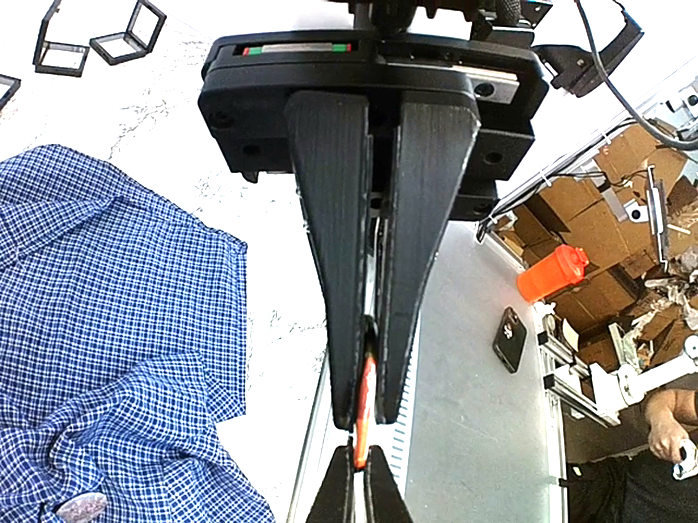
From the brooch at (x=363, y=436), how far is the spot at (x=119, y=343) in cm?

27.2

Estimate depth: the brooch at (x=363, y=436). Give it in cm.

7.8

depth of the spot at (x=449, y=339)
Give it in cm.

54.1

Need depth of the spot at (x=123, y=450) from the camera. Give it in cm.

20.4

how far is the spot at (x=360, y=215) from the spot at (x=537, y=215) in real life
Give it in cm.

231.9

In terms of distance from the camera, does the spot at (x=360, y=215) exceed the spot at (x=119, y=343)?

No.

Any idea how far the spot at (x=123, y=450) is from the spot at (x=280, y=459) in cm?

14.4

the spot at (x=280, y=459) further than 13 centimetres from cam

Yes.

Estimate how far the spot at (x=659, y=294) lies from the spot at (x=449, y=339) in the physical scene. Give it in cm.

297.6

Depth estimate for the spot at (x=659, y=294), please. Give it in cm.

233.5

